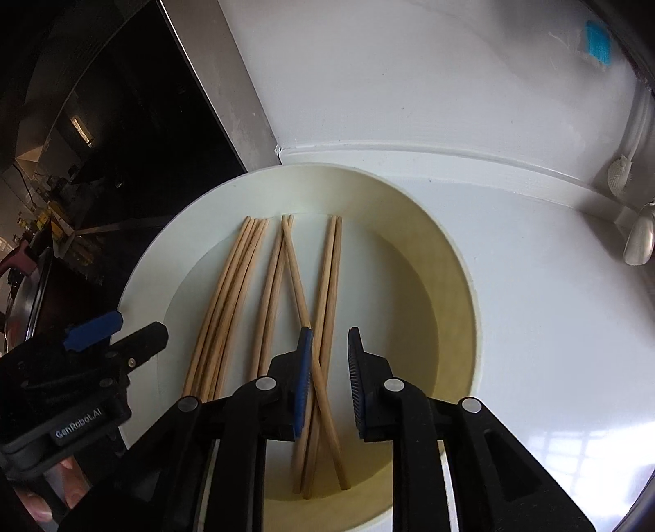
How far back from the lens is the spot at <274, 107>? 9.5 inches
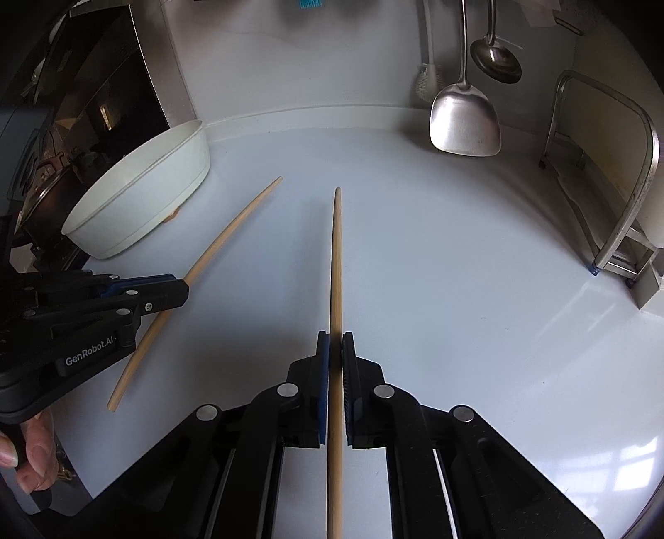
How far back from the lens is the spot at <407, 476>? 1.7 inches
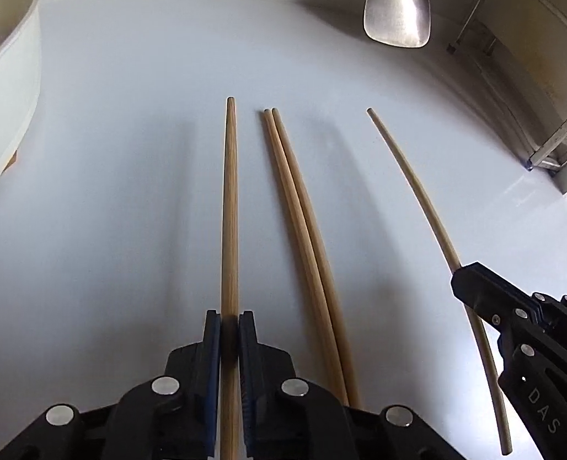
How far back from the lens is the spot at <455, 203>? 9.4 inches
